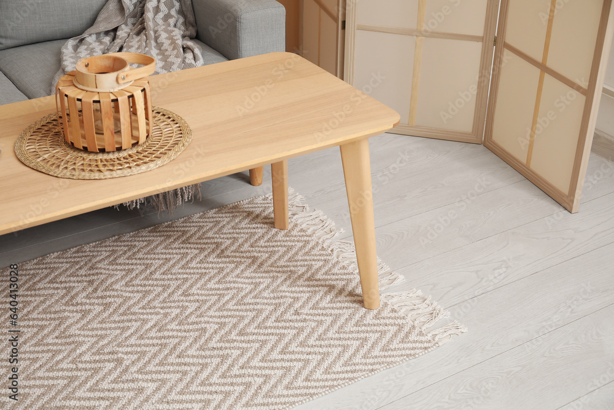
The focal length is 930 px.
(1) Estimate the wooden table leg at x=361, y=217's real width, not how big it looks in the image.
Solution: The wooden table leg at x=361, y=217 is approximately 0.05 m in width.
(2) length the round woven placemat please
Solution: Taking its longest dimension, the round woven placemat measures about 0.34 m.
(3) Judging by the image, how wide do you think the wooden lantern is?
Solution: The wooden lantern is roughly 0.20 m across.
